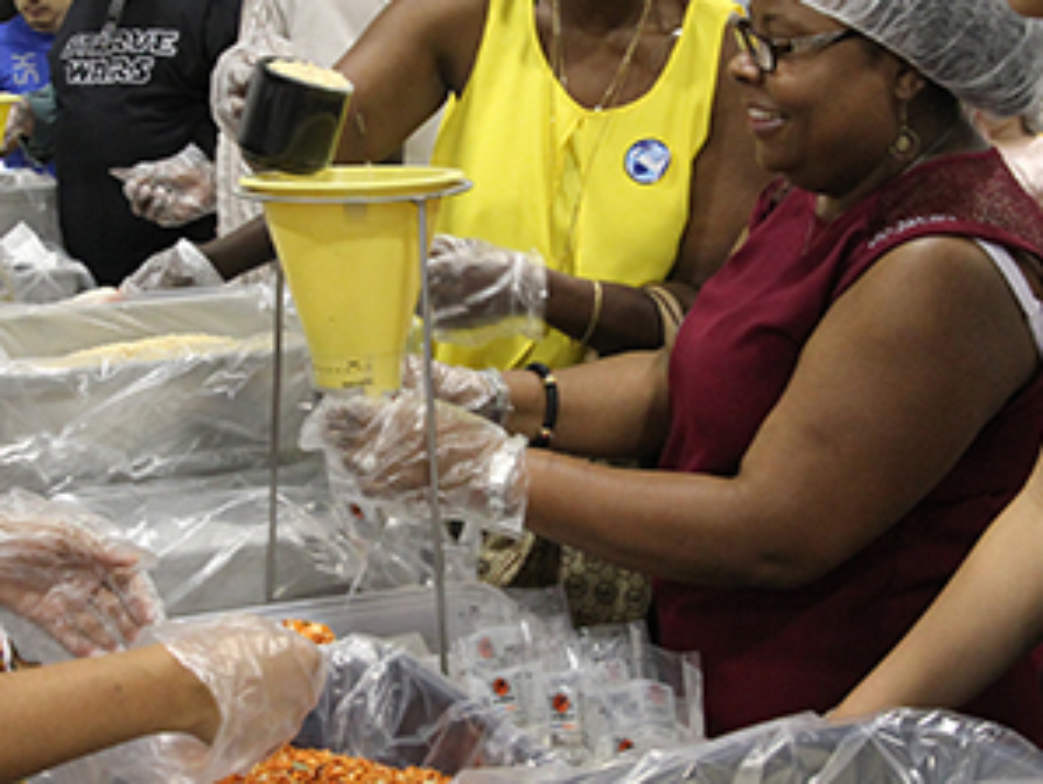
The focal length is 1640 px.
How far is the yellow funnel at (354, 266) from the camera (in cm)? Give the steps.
Edges: (364, 165), (364, 393)
Physical span ≈ 19.5 cm
Span in the image = 393 − 165 = 228 px
Depth = focal length × physical span ÷ span in the image = 1640 × 19.5 ÷ 228 = 140.3 cm
